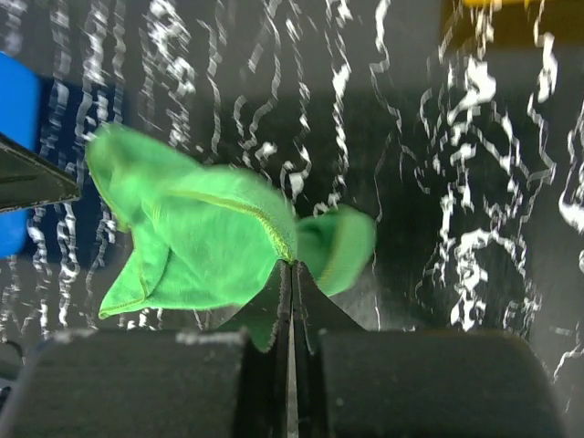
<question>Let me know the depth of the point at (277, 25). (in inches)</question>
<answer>It's roughly 14.8 in from the lens.</answer>
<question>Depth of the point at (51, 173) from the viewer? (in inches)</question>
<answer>Roughly 11.5 in from the viewpoint.</answer>
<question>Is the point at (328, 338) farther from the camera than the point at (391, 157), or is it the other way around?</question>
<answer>The point at (391, 157) is further away.</answer>
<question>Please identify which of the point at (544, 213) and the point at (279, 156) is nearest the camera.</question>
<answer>That's the point at (544, 213).</answer>
